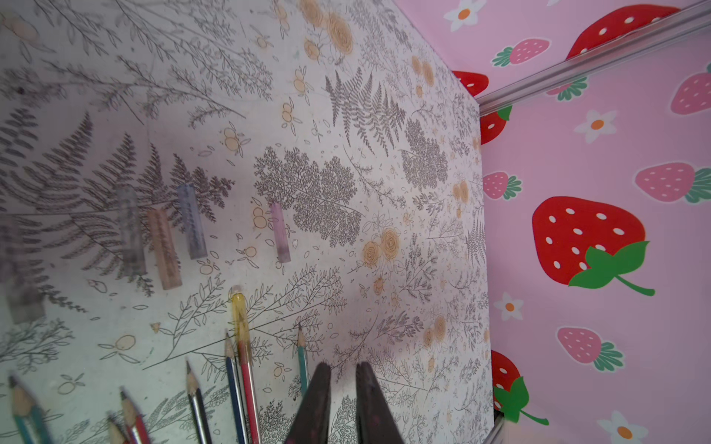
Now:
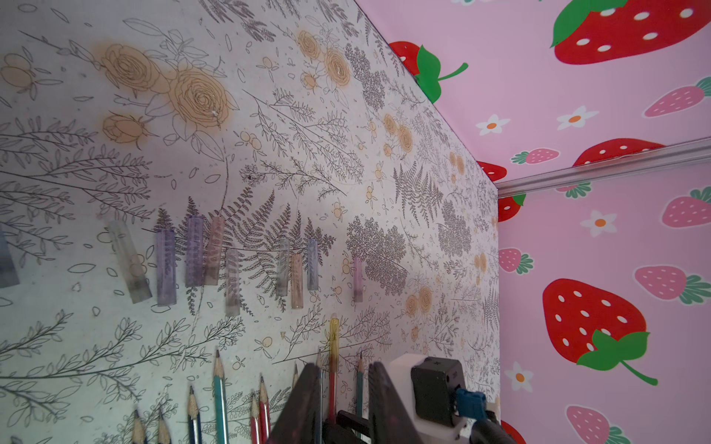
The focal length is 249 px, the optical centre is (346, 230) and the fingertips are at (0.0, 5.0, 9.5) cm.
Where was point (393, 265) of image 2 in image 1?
[338, 208]
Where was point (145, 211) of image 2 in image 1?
out of view
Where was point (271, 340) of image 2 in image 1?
[133, 339]
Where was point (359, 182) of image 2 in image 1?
[266, 98]
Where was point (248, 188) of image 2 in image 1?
[23, 110]
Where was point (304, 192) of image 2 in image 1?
[159, 115]
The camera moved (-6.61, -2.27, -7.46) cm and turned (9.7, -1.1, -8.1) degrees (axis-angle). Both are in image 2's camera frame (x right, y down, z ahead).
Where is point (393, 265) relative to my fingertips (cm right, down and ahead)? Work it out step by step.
Same point in image 1: (338, 208)
Lens distortion: small
With the camera's turn undone = (338, 208) rotated by (-9.7, 1.1, 8.1) degrees = (343, 250)
Disparity in x = 343 - 393 = -50 px
Pixels from centre = 343 - 346 = -3 px
Depth = (focal length * move right - pixels from centre * move ahead) / disparity = (249 * (-6.61) - (-3) * (-7.46)) / (-50) = (-1645.89 - 22.38) / (-50) = -1668.27 / (-50) = 33.4 cm
Right of the camera: about 6.3 cm
Down from the camera: about 4.4 cm
Offset = (right, down, depth) - fingertips = (6.3, 4.4, 33.4) - (0.0, 5.0, 9.5) = (6.3, -0.6, 23.9) cm
Would closing now pinch that exact spot? no
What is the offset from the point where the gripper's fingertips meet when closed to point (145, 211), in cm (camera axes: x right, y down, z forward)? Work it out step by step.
Same point in image 1: out of view, so can't triangulate
Estimated depth: about 16.1 cm
Right of the camera = (x - centre x) * depth / focal length = (145 - 346) * 16.1 / 249 = -13.0 cm
Down from the camera = (y - centre y) * depth / focal length = (211 - 230) * 16.1 / 249 = -1.2 cm
Offset = (right, down, depth) - fingertips = (-13.0, -1.2, 16.1) - (0.0, 5.0, 9.5) = (-13.0, -6.2, 6.6) cm
Would closing now pinch that exact spot? no
